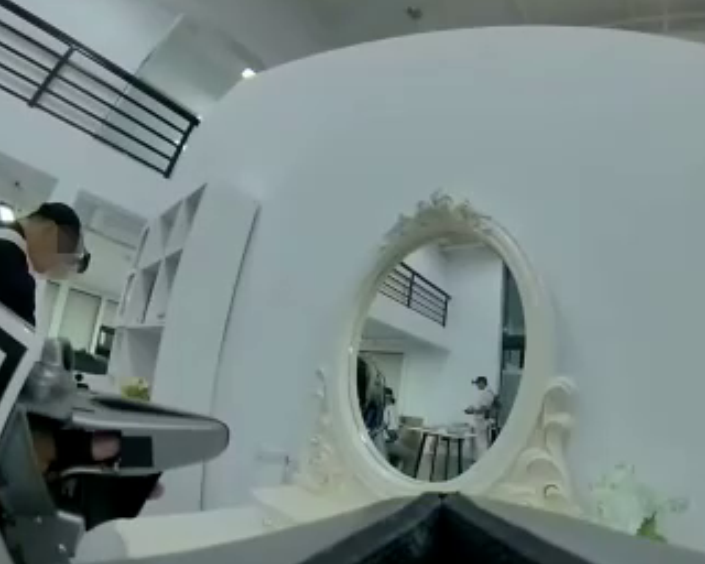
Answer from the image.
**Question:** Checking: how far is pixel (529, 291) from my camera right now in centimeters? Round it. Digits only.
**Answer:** 56

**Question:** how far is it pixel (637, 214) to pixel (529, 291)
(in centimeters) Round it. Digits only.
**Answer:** 28

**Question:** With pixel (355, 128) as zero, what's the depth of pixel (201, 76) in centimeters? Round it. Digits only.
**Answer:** 286

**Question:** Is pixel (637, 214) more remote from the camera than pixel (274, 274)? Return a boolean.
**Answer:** False

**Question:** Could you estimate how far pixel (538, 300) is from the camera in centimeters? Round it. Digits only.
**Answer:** 55

